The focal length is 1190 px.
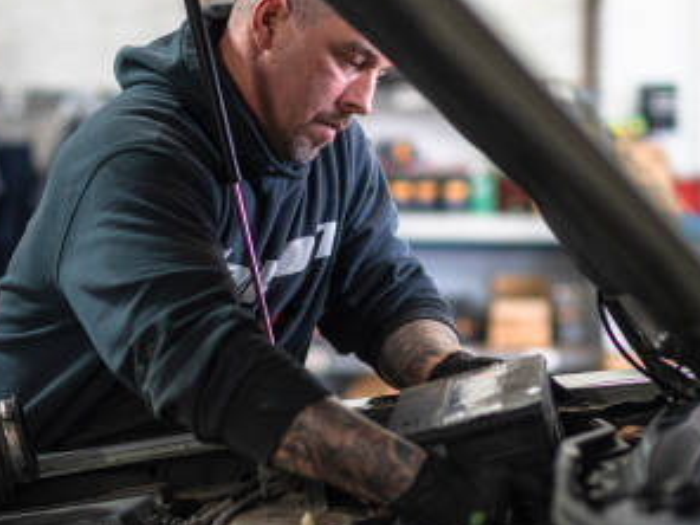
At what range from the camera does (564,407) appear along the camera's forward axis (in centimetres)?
178

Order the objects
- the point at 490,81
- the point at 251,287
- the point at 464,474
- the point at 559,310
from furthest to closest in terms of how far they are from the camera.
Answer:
the point at 559,310 > the point at 251,287 > the point at 464,474 > the point at 490,81

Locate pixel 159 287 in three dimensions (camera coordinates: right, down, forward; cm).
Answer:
(-25, 3, 158)

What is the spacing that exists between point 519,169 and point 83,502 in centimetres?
76

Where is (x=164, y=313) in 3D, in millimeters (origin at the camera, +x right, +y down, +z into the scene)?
(-237, 66, 1548)

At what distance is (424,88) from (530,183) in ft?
0.72

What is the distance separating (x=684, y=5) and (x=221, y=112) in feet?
18.7

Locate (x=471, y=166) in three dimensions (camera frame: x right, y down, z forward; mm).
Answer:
(674, -528, 6582)

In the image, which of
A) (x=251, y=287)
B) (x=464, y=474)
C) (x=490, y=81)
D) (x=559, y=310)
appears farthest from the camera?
(x=559, y=310)

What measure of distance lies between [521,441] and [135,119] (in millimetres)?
820

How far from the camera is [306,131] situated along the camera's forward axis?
203 cm

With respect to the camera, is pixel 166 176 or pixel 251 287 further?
pixel 251 287

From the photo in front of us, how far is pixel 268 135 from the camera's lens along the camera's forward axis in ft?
6.72

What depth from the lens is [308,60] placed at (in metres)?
1.94

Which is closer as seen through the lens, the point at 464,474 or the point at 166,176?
the point at 464,474

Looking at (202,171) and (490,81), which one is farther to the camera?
(202,171)

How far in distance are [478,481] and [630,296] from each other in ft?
0.98

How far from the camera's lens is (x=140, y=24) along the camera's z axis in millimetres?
7092

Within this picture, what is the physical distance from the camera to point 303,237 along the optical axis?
2.26m

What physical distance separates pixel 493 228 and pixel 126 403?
4.38 metres

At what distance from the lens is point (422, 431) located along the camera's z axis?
1.49 meters

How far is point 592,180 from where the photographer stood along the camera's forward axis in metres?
0.99

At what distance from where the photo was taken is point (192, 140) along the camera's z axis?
75.4 inches
